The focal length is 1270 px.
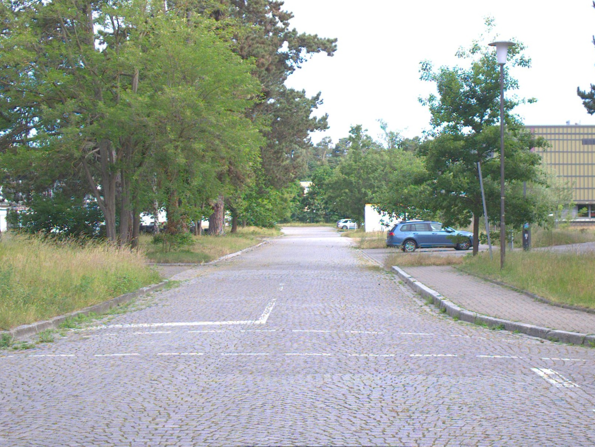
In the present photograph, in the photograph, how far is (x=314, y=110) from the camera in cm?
7847

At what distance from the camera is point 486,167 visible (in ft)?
134

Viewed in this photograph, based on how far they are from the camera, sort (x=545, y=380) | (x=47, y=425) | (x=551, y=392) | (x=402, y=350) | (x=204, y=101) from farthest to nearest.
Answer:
(x=204, y=101)
(x=402, y=350)
(x=545, y=380)
(x=551, y=392)
(x=47, y=425)

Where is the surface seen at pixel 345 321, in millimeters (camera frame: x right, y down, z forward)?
(699, 1420, 18651)

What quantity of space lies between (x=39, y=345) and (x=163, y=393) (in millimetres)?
4971

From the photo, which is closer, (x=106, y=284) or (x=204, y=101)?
(x=106, y=284)

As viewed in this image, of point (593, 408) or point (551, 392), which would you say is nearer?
point (593, 408)

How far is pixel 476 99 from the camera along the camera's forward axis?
137 feet

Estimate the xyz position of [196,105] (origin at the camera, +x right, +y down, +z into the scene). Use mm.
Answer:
(-3672, -4246, 46434)

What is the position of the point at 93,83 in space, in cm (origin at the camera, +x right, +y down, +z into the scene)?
(-749, -509, 4679)

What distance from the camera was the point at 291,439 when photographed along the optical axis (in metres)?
8.57

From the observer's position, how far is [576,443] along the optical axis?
842 centimetres

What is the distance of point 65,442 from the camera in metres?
8.52

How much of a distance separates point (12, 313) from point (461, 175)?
23.5 m

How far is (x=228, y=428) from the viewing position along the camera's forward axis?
9.03 m

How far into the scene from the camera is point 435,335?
16.9m

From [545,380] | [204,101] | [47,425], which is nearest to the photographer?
[47,425]

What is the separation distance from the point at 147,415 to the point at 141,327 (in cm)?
822

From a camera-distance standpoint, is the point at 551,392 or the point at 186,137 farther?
the point at 186,137

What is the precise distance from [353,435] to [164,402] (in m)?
2.16

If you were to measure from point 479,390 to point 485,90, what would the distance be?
1185 inches

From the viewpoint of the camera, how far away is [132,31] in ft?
148

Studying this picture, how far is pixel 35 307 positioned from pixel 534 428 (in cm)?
1067
